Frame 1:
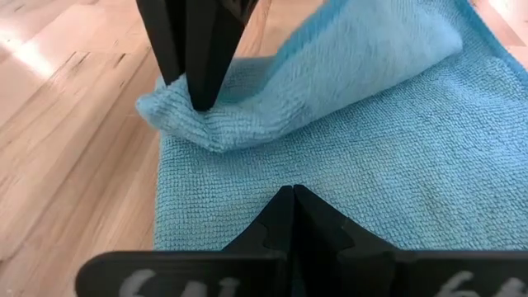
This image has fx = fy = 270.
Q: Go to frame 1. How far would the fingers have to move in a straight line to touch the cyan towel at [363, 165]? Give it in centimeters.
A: 3.4 cm
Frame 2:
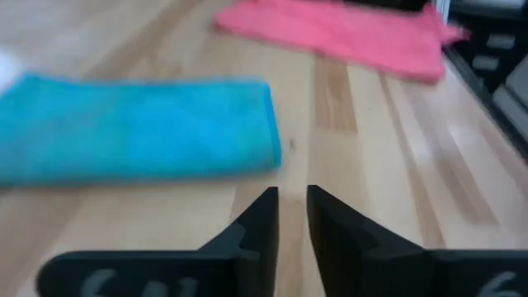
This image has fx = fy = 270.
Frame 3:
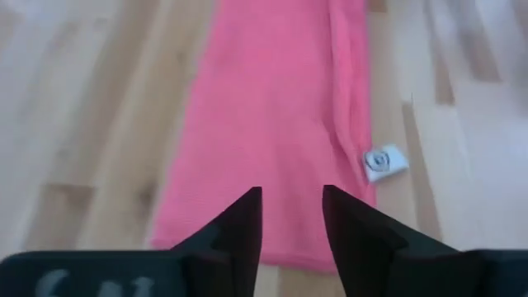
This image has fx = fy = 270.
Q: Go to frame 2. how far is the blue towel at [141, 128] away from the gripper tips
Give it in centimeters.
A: 13.2 cm
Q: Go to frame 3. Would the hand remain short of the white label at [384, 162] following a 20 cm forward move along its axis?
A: No
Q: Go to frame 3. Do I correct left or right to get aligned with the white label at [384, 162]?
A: Right
